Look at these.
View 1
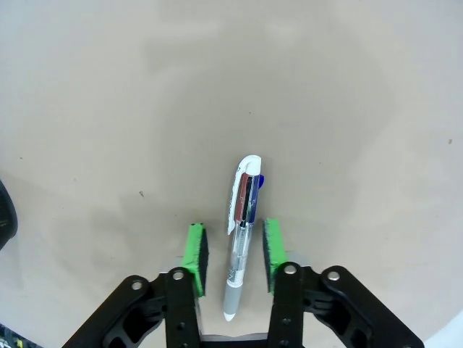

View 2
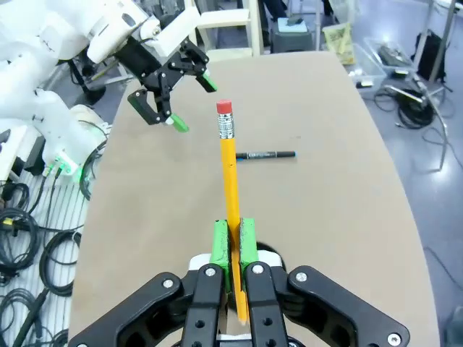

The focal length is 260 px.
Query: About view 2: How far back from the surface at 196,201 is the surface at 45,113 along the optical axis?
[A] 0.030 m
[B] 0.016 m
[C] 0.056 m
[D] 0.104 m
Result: [D]
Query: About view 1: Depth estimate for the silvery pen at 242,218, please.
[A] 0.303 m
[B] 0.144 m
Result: [B]
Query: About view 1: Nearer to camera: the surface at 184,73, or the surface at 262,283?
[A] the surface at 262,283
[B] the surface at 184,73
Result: [B]
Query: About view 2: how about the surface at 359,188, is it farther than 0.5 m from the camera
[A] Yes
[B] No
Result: [B]
